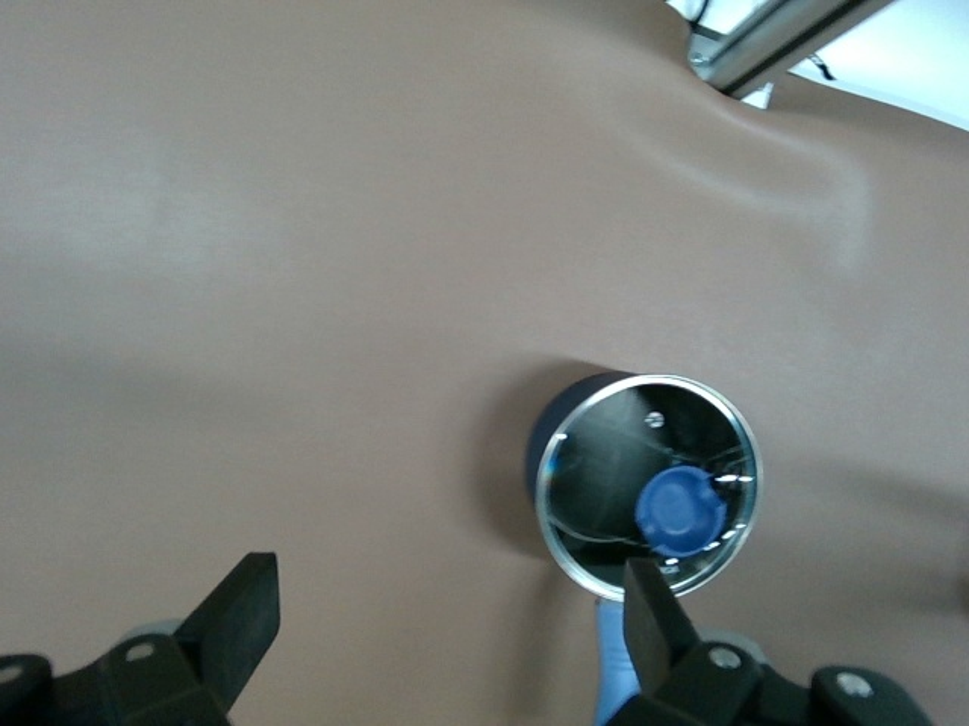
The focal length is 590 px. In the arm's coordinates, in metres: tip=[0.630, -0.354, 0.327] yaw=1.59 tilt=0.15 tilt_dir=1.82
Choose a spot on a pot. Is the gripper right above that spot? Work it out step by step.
Pot: at (548, 454)
Where the gripper would land: (419, 424)
Gap right in the picture ≈ 0.088 m
Gap up in the picture ≈ -0.012 m
Picture right, in the arm's axes = (cos(yaw), sin(yaw)) = (cos(1.59), sin(1.59)) = (-0.019, 1.000)
Picture up, in the arm's axes = (-sin(yaw), cos(yaw)) = (-1.000, -0.019)
Move = gap right · picture right + gap up · picture up = 0.088 · (-0.019, 1.000) + (-0.012) · (-1.000, -0.019) = (0.010, 0.088) m
New position = tip + move = (0.630, -0.354) + (0.010, 0.088) = (0.640, -0.266) m
Distance to move = √(0.010² + 0.088²) = 0.089 m
Lined up (within 0.02 m)? 0.089 ≥ 0.02, so no
